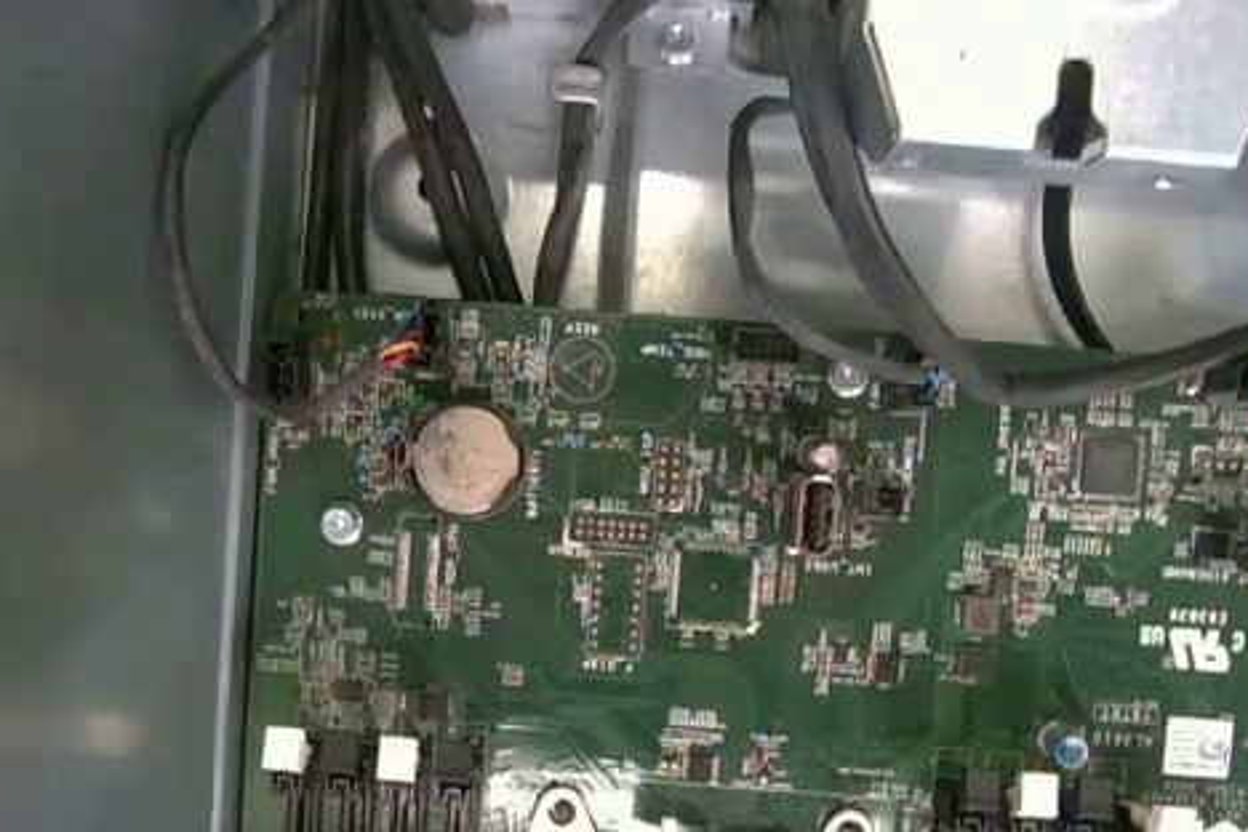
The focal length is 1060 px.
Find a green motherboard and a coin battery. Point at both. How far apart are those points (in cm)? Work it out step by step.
Green motherboard: at (857, 644), depth ≈ 20.4 cm
Coin battery: at (462, 452), depth ≈ 19.7 cm
Gap across the image ≈ 8.3 cm
Depth gap = 20.4 - 19.7 = 0.7 cm
Total distance = √(gap across the image² + depth gap²) = √(8.3² + 0.7²) = 8.3 cm
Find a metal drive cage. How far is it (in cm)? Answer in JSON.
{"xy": [1092, 4], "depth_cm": 11.8}
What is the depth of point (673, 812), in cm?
20.5
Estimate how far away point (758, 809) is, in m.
0.205
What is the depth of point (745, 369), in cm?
20.2
